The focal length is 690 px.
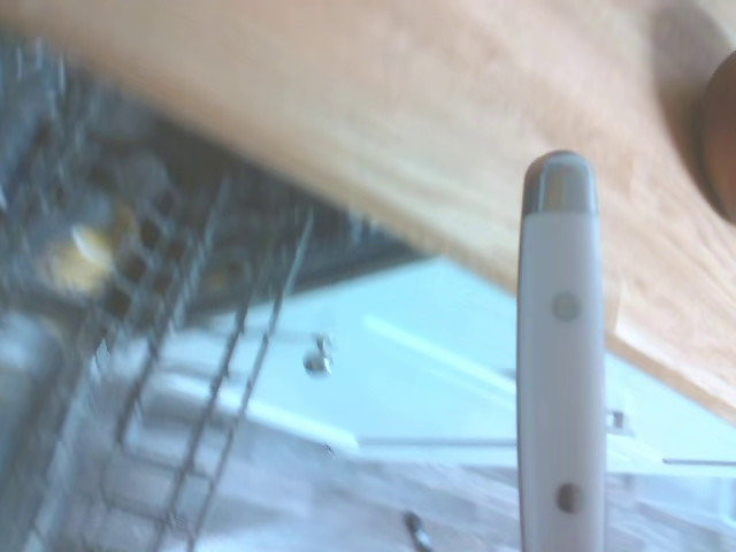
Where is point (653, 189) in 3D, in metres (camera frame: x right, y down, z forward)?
(0.200, -0.066, 0.504)

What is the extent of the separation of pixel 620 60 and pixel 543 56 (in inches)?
3.48

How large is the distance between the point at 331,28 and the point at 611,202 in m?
0.227

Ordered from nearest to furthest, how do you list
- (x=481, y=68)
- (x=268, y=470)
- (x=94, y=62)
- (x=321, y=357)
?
(x=94, y=62), (x=481, y=68), (x=321, y=357), (x=268, y=470)

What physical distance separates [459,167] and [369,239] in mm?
112

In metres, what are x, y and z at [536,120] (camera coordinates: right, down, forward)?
(0.102, -0.102, 0.443)

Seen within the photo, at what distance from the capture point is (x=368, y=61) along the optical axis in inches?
14.58

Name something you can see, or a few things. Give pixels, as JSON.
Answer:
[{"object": "blurred wire rack", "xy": [138, 345]}]

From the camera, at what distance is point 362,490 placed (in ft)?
5.004

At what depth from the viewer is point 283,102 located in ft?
1.097

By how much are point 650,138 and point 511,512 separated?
144.7cm

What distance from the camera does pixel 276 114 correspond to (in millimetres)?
332

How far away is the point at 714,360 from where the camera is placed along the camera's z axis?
517 millimetres

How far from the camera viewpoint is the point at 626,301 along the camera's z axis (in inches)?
18.12

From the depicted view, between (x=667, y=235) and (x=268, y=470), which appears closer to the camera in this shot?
(x=667, y=235)

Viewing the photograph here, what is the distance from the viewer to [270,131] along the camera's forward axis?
0.333m

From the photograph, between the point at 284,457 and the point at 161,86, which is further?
the point at 284,457

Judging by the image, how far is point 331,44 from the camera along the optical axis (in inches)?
14.06
